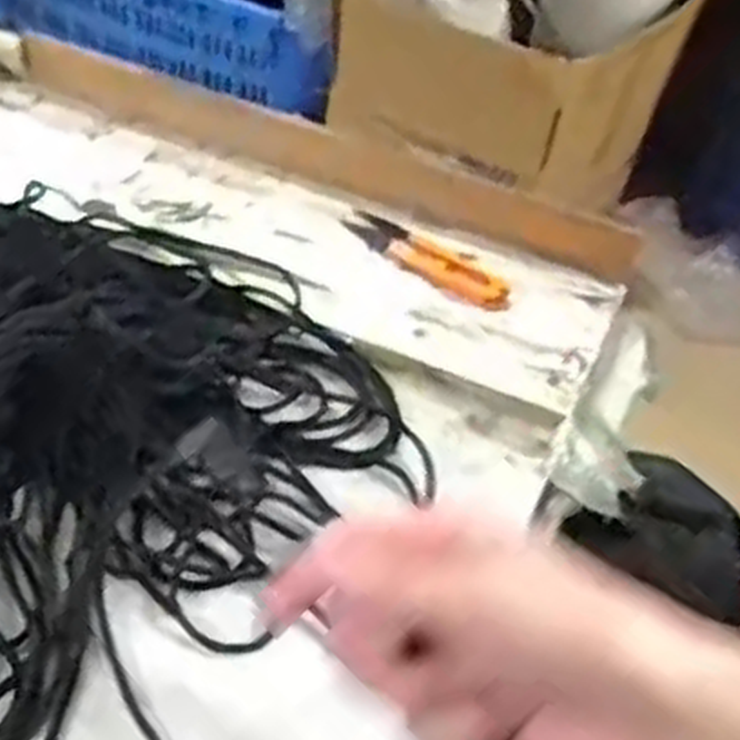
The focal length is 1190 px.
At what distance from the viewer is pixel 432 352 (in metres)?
0.568

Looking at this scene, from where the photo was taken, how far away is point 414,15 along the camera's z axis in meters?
1.394

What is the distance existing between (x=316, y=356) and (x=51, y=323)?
13.2 centimetres

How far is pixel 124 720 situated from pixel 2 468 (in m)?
0.116

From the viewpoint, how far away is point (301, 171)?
2.136 ft

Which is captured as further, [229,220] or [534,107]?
[534,107]

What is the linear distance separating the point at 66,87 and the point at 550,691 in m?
0.478

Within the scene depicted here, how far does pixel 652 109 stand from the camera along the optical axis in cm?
165.8

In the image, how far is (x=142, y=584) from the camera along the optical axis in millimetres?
464

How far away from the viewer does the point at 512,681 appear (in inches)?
13.72

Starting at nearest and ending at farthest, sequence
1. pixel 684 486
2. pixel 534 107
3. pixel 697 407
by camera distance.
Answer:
1. pixel 684 486
2. pixel 534 107
3. pixel 697 407

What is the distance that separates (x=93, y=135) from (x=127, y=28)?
1.083 metres

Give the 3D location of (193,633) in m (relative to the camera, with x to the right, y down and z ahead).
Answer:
(-0.067, 0.100, 0.449)

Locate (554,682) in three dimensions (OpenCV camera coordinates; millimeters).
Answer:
(53, 91, 345)

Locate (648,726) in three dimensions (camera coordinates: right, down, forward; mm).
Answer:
(80, 102, 343)

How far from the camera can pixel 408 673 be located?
358 millimetres

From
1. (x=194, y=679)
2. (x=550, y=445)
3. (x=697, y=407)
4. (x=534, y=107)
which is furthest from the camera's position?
(x=697, y=407)

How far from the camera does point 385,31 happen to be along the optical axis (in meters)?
1.439

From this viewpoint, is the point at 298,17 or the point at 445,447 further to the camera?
the point at 298,17

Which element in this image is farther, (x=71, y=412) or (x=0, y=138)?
(x=0, y=138)

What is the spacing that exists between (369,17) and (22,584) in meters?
1.111

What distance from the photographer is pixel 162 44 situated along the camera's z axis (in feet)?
5.497

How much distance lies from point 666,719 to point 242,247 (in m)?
0.354
